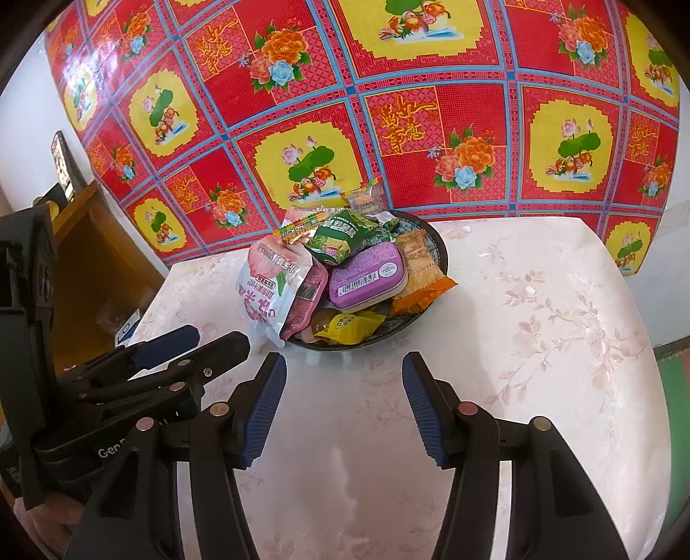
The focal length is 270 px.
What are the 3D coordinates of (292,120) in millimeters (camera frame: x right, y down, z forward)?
(-53, -166, 220)

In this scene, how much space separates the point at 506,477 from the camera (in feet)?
0.339

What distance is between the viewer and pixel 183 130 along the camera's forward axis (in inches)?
9.04

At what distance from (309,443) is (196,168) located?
328 millimetres

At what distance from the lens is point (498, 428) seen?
63 millimetres

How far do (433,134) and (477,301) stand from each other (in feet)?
0.516

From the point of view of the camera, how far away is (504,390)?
0.459 feet

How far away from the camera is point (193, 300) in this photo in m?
0.312

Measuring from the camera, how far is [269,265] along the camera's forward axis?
199 mm

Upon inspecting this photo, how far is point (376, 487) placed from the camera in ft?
0.418

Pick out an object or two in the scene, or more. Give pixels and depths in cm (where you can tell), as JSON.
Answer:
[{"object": "dark bowl", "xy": [435, 241], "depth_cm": 22.8}, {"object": "rounded purple tin", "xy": [367, 275], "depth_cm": 18.2}, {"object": "wooden shelf", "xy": [99, 258]}]

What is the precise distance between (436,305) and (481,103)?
18.9cm

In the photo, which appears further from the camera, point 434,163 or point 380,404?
point 434,163

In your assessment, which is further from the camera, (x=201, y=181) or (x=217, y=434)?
(x=201, y=181)

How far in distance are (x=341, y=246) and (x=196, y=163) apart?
24.0cm

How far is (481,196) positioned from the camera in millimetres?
246

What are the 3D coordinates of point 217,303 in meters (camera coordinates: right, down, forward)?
(-0.154, 0.018, 0.291)

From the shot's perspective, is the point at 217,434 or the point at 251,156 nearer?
the point at 217,434
